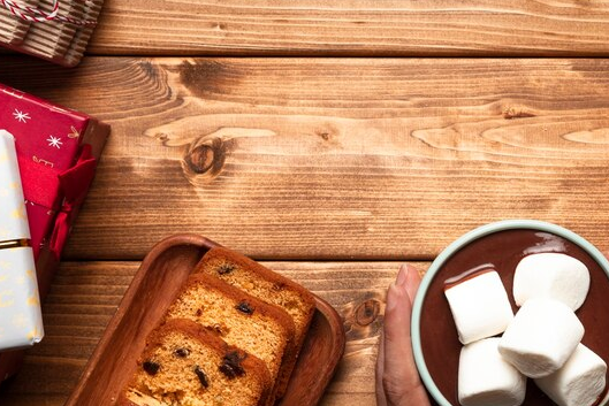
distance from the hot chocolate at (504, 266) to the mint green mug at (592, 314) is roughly 47 millimeters
